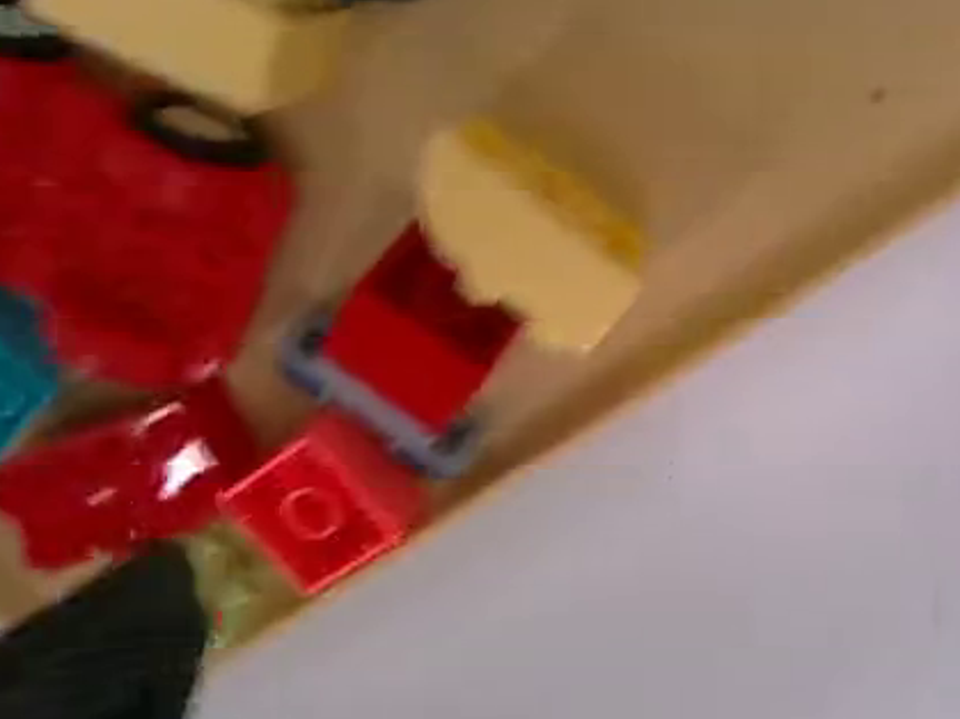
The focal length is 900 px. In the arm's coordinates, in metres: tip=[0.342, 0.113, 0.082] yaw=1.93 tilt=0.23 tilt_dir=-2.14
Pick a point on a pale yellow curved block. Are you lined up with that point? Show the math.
Pale yellow curved block: at (532, 239)
Where the gripper would land: (662, 279)
Error right in the image ≈ -0.022 m
Error up in the image ≈ 0.017 m
Image right, in the arm's axes = (cos(yaw), sin(yaw)) = (cos(1.93), sin(1.93)) = (-0.352, 0.936)
Image up, in the arm's axes = (-sin(yaw), cos(yaw)) = (-0.936, -0.352)
Move = error right · image right + error up · image up = -0.022 · (-0.352, 0.936) + 0.017 · (-0.936, -0.352) = (-0.008, -0.027) m
New position = tip + move = (0.342, 0.113) + (-0.008, -0.027) = (0.334, 0.086) m
Length of the move = √((-0.008)² + (-0.027)²) = 0.028 m
Lined up (within 0.02 m)? 0.028 ≥ 0.02, so no
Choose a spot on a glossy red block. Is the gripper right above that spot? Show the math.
Glossy red block: at (328, 507)
Where the gripper would land: (662, 279)
Error right in the image ≈ -0.075 m
Error up in the image ≈ -0.052 m
Image right, in the arm's axes = (cos(yaw), sin(yaw)) = (cos(1.93), sin(1.93)) = (-0.352, 0.936)
Image up, in the arm's axes = (-sin(yaw), cos(yaw)) = (-0.936, -0.352)
Move = error right · image right + error up · image up = -0.075 · (-0.352, 0.936) + (-0.052) · (-0.936, -0.352) = (0.075, -0.052) m
New position = tip + move = (0.342, 0.113) + (0.075, -0.052) = (0.417, 0.061) m
Length of the move = √(0.075² + (-0.052)²) = 0.091 m
Lined up (within 0.02 m)? 0.091 ≥ 0.02, so no
